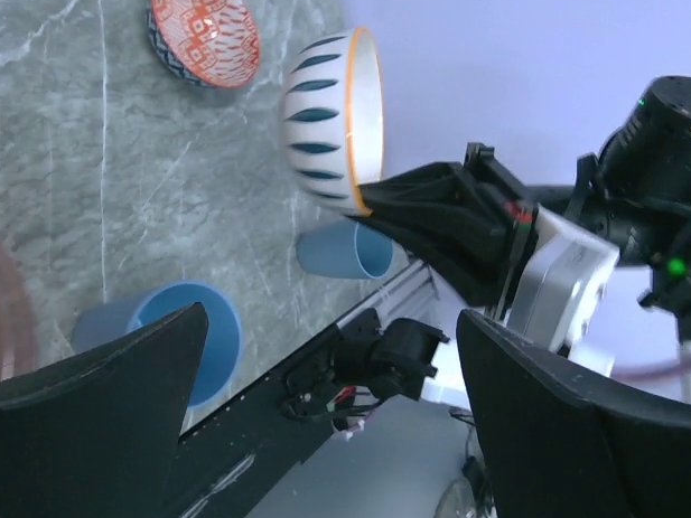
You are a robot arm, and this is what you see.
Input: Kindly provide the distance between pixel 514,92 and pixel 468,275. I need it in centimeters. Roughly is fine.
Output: 47 centimeters
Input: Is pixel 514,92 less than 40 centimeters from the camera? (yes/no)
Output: no
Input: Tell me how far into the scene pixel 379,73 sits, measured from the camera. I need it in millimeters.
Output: 299 millimeters
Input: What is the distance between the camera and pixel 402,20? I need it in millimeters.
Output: 672 millimeters
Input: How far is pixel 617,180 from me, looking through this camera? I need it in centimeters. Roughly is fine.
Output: 25 centimeters
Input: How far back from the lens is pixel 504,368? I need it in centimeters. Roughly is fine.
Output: 10 centimeters
